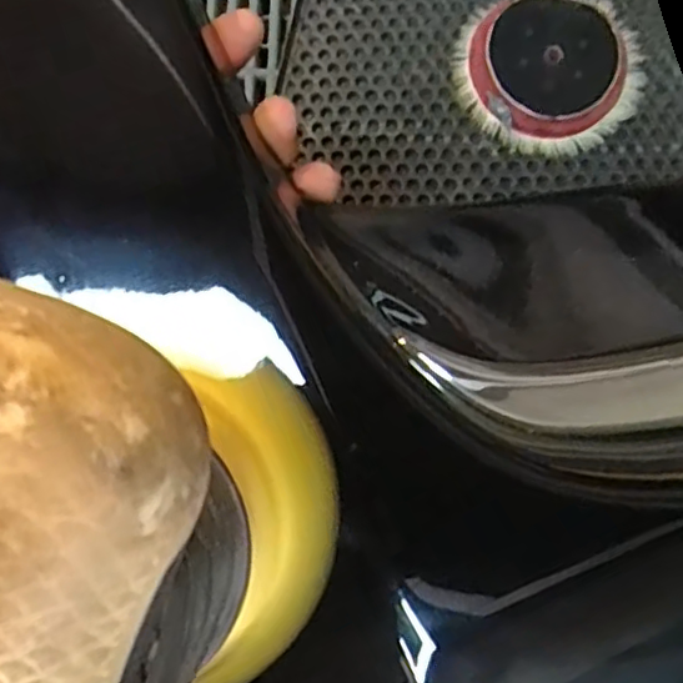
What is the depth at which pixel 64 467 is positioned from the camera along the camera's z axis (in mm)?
87

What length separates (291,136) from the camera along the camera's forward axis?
26.7cm

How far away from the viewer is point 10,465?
8.6 cm

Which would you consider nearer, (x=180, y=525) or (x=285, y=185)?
(x=180, y=525)

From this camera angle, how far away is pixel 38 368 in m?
0.087

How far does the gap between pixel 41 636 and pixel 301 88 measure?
1.304 ft

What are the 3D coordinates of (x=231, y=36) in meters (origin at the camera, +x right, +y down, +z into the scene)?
(-0.040, -0.112, 0.274)

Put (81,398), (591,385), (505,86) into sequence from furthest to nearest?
(505,86) > (591,385) > (81,398)

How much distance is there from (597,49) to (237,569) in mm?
369

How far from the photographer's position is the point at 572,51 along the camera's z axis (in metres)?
0.421

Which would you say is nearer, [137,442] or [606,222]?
[137,442]

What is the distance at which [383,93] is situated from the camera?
0.438 m

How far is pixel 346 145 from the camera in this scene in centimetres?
43.5

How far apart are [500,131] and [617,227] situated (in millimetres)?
178

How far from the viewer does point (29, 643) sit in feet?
0.295

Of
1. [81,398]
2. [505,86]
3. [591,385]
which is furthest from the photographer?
[505,86]

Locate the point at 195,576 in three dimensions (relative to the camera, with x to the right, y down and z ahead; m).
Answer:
(-0.029, 0.047, 0.149)

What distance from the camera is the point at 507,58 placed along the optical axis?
1.376 ft

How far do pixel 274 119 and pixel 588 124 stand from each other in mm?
235

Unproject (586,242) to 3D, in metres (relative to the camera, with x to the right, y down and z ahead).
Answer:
(0.087, -0.035, 0.265)

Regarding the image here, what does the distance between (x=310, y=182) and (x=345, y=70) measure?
0.204 m

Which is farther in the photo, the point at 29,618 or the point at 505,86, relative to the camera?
the point at 505,86

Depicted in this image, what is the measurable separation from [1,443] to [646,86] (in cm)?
44.3
